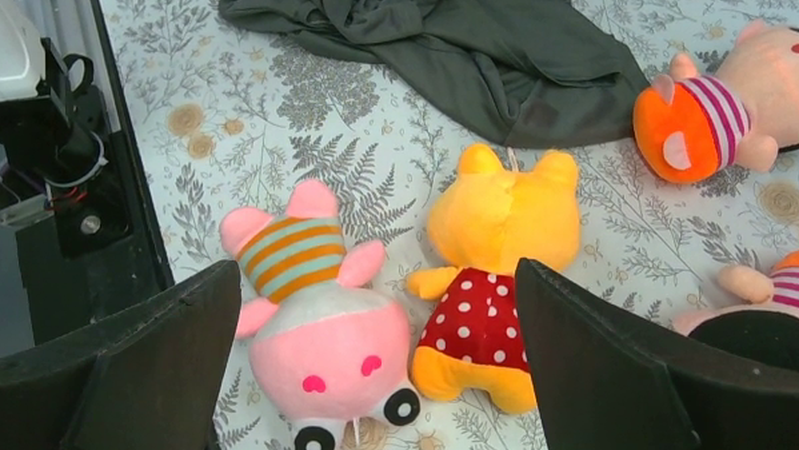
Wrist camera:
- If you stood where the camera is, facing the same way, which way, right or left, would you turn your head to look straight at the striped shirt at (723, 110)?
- Right
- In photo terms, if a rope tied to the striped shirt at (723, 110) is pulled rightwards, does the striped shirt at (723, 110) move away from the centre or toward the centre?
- Away from the centre
